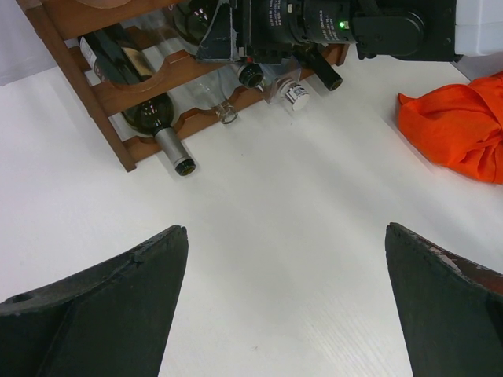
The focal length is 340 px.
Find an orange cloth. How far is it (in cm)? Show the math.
Pixel: (475, 127)
Endpoints: (464, 85), (491, 182)
Apparent size = sqrt((491 - 464)**2 + (182 - 85)**2) = 101 px
Actual size ~ 16.2 cm
Distance = focal length * actual size / apparent size = 340 * 16.2 / 101 = 54.5 cm
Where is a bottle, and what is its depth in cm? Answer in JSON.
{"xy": [114, 56], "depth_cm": 48.8}
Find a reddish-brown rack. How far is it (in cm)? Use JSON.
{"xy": [63, 19], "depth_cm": 29.9}
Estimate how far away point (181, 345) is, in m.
0.41
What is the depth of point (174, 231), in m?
0.13
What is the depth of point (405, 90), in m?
0.63
